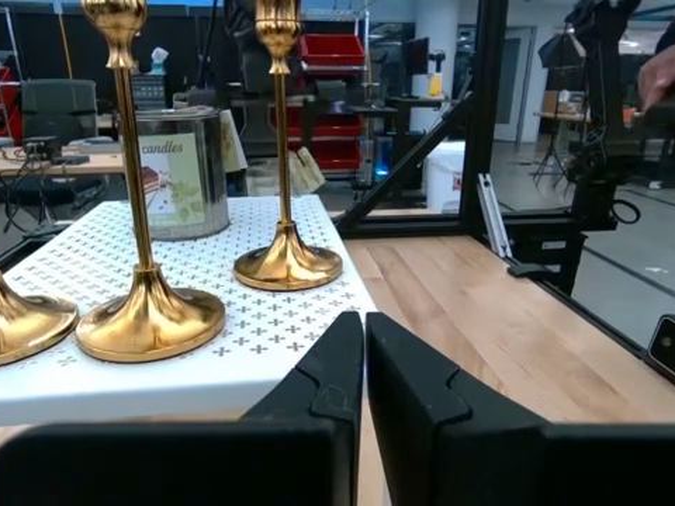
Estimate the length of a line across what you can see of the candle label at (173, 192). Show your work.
Physical size ~ 6.3 cm
Edges: (166, 135), (177, 225)
Apparent size = sqrt((177 - 166)**2 + (225 - 135)**2) = 91 px
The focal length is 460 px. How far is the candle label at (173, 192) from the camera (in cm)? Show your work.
Distance = focal length * physical size / apparent size = 460 * 6.3 / 91 = 31.8 cm
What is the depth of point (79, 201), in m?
2.63
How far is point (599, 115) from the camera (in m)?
0.76
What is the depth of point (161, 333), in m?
0.19
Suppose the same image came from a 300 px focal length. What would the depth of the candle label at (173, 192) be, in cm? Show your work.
Distance = focal length * physical size / apparent size = 300 * 6.3 / 91 = 20.8 cm
